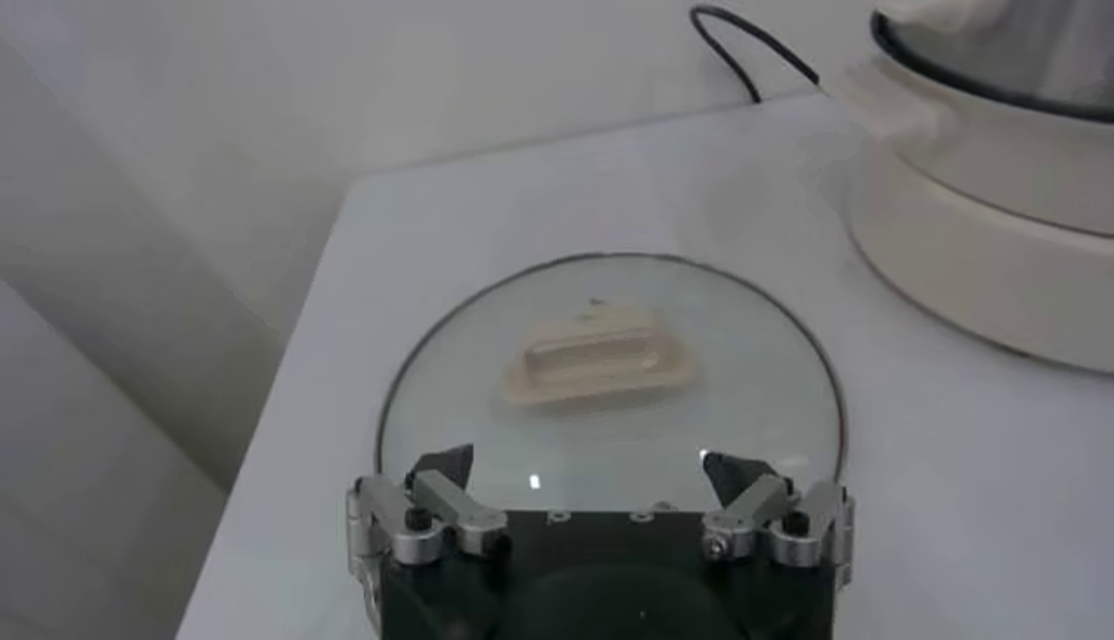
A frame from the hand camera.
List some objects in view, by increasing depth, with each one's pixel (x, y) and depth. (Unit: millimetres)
1. glass pot lid: [1048, 56]; 241 mm
2. white electric pot: [1034, 164]; 267 mm
3. glass pot lid: [575, 383]; 326 mm

